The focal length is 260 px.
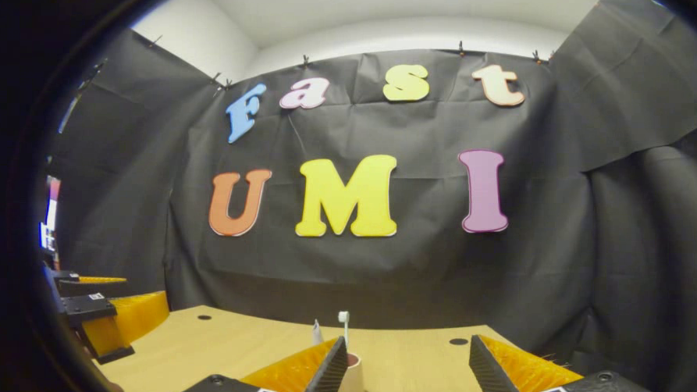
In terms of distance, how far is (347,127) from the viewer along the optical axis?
3.104 feet

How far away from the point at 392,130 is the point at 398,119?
6.2 cm

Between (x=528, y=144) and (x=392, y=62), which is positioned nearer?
(x=528, y=144)

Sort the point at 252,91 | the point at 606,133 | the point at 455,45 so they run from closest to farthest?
1. the point at 606,133
2. the point at 455,45
3. the point at 252,91

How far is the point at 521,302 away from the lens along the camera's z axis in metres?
0.573

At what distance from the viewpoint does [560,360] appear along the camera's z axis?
0.450 metres

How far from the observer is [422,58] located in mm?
988

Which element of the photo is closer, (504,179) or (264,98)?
(504,179)

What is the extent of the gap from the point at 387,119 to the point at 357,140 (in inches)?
5.83

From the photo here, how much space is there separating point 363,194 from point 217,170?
761mm

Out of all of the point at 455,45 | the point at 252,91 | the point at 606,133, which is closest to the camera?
the point at 606,133

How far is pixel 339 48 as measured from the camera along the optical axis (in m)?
1.194

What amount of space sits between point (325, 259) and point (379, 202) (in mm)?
274

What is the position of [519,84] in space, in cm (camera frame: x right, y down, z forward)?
(67.2, -58.3, 79.0)

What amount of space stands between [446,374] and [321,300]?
50.6 centimetres

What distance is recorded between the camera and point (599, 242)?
1.626 feet

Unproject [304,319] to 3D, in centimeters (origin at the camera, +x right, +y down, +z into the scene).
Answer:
(-17.6, 47.2, 76.8)

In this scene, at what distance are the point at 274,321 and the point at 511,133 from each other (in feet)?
3.768

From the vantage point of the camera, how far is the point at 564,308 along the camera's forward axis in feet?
1.655

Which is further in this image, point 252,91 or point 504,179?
point 252,91

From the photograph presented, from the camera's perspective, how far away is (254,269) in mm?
859

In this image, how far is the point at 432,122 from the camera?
2.804 ft

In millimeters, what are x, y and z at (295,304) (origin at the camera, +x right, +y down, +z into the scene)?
(-204, 414, 786)
